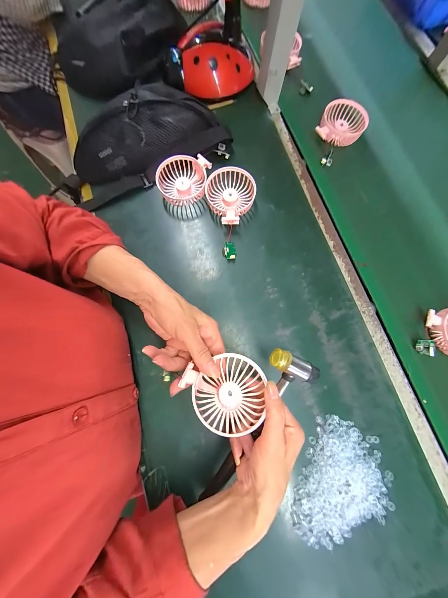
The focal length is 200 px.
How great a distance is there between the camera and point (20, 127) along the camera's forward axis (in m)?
0.685

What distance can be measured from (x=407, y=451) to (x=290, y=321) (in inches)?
10.10

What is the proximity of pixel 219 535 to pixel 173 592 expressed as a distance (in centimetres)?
5.6

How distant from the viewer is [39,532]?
6.48 inches

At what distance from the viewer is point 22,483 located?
15.9cm

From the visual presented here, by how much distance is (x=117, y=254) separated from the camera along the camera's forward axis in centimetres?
27.2

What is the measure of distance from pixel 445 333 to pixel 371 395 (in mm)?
161

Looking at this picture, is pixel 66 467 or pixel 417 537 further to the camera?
pixel 417 537

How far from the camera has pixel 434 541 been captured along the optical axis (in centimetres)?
28.6

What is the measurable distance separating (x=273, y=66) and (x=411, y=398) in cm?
61.6

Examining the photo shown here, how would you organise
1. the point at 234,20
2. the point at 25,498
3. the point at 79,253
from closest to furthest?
the point at 25,498 → the point at 79,253 → the point at 234,20

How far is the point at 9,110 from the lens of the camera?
0.637m

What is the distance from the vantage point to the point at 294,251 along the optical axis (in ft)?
1.232

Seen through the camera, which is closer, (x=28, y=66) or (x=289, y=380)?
(x=289, y=380)

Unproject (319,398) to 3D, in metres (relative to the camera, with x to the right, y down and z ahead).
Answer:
(0.151, 0.157, 0.325)

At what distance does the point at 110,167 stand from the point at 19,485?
455 millimetres

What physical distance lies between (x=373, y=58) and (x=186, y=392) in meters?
0.910

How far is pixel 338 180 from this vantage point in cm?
41.7

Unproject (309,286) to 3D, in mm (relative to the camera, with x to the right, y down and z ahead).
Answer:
(151, -22, 361)

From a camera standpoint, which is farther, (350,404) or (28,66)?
(28,66)

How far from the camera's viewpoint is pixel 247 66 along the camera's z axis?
41.9 cm

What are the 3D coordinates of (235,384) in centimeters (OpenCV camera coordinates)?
(1.4, 10.8, 25.8)

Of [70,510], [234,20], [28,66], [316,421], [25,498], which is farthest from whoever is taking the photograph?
[28,66]
